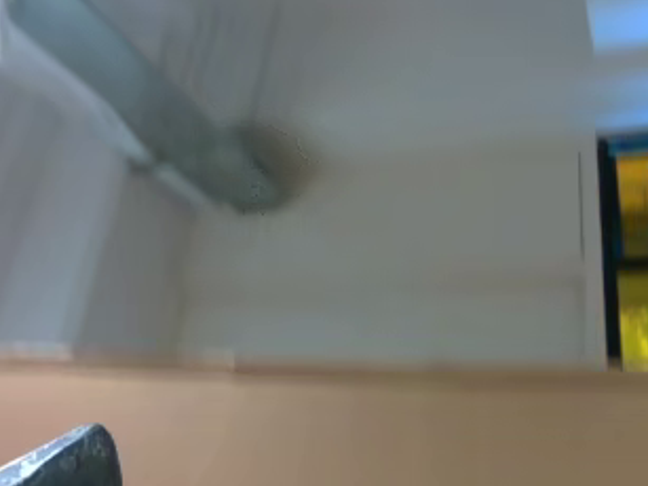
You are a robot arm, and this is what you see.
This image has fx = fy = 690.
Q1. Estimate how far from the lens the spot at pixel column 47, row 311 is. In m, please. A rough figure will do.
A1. About 2.72 m

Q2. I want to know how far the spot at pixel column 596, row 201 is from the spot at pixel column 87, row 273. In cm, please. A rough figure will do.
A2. About 191 cm

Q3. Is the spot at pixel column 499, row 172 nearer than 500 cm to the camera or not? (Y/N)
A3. Y

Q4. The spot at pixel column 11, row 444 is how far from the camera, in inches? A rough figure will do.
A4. About 44 in

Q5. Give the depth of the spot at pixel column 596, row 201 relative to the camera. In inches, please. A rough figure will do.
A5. About 96 in

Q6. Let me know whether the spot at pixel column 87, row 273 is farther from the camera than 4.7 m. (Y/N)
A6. N

